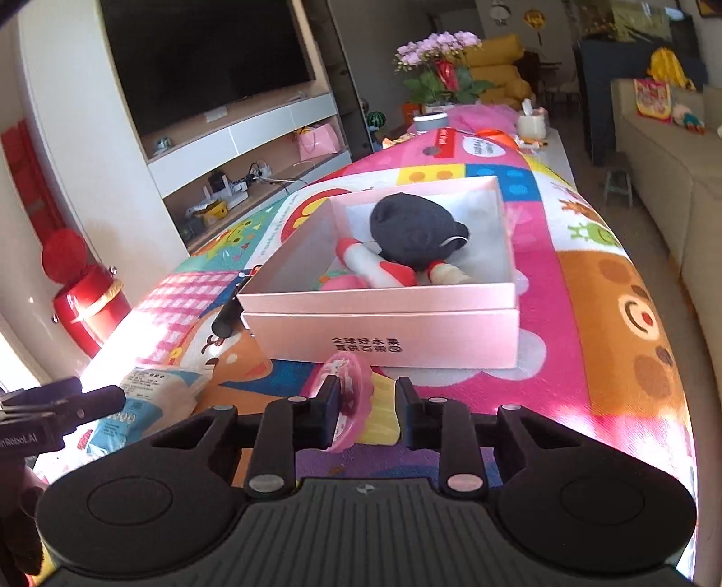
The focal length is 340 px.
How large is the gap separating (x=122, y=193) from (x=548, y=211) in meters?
1.60

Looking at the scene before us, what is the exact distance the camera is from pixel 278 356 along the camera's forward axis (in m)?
0.27

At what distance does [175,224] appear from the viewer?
1565 mm

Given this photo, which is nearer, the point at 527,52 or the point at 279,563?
the point at 279,563

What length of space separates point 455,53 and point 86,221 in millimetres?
1703

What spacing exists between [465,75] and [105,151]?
160.2 cm

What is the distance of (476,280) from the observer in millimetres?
285

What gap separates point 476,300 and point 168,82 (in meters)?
2.01

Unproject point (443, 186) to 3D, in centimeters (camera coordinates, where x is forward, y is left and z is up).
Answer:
(33.1, -8.1, 12.3)

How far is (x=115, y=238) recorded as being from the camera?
46.54 inches

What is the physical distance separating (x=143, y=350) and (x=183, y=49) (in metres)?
1.95

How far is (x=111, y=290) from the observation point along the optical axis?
2.762 ft

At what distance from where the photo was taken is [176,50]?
4.142 ft

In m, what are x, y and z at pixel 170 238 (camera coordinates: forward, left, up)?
(1.442, 0.969, 0.323)

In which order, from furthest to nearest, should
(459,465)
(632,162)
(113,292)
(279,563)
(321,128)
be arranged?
(321,128) > (632,162) > (113,292) > (459,465) > (279,563)

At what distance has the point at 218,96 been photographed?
5.310ft

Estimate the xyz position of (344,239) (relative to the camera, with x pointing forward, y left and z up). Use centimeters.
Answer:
(36.2, 2.4, 7.1)

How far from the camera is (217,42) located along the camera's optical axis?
1.47 meters

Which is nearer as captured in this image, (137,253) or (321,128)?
(137,253)

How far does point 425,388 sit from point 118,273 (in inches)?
61.26

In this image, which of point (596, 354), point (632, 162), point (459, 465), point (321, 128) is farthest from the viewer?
point (321, 128)

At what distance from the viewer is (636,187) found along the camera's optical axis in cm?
120.1

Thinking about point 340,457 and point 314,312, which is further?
point 314,312
